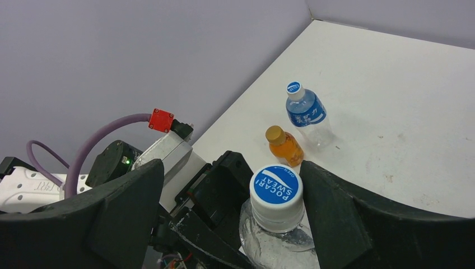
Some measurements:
A scan reads the image's pixels row by row starting from the bottom. Which does it reach first, the blue bottle @ (304, 106) or the small orange bottle @ (285, 149)?
the small orange bottle
If you ran a tape measure from the lens to each object, which of the blue bottle @ (304, 106) or the blue-and-white cap @ (276, 188) would give the larger reading?
the blue bottle
If the camera fired its flash, would the blue-and-white cap @ (276, 188) catch less of that light than the small orange bottle @ (285, 149)?
no
If this image were rotated 180 degrees, which side of the gripper would the blue bottle @ (304, 106) be on, right or left?
left
